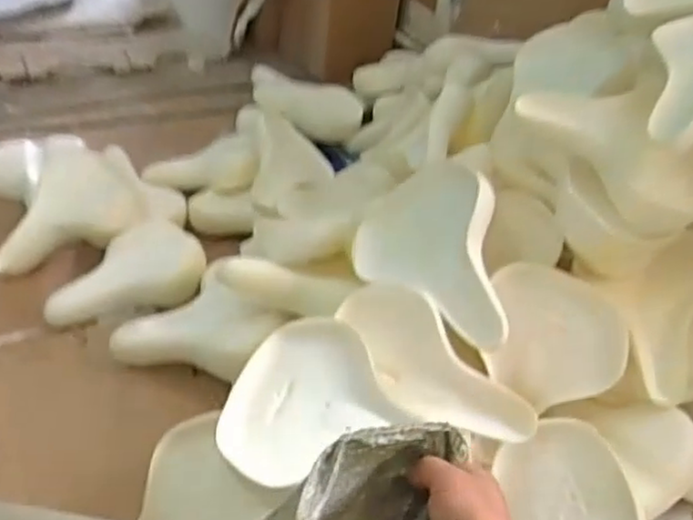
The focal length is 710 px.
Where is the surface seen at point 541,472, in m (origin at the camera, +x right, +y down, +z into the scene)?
(0.215, 0.234, 0.757)

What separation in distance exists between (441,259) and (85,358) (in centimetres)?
58.0

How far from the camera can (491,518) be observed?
0.408 m

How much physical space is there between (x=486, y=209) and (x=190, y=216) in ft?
2.346

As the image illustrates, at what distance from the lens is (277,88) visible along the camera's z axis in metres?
1.600

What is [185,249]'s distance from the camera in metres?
1.181

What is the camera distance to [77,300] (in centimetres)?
110.8

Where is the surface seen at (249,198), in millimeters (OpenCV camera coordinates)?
(-179, -115, 1350)

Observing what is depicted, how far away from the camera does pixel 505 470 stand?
77.3 cm

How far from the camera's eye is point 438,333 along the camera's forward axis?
768 millimetres

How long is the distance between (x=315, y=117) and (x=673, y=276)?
91.6 cm

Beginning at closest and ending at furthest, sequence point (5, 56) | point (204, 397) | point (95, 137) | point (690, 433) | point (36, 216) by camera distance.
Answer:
1. point (690, 433)
2. point (204, 397)
3. point (36, 216)
4. point (95, 137)
5. point (5, 56)

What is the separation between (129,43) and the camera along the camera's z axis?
194.3 cm

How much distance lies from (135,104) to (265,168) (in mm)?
592

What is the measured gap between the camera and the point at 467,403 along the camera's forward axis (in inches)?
29.27

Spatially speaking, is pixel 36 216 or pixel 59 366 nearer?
pixel 59 366

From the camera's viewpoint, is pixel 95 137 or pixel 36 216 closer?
pixel 36 216

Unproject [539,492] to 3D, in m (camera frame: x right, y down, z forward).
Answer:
(0.211, 0.254, 0.751)

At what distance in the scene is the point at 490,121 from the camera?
1098 mm

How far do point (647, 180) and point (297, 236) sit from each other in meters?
0.476

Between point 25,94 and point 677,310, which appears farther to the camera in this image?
point 25,94

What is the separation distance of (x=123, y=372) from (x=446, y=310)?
516mm

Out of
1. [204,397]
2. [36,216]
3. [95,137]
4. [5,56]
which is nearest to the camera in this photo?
[204,397]
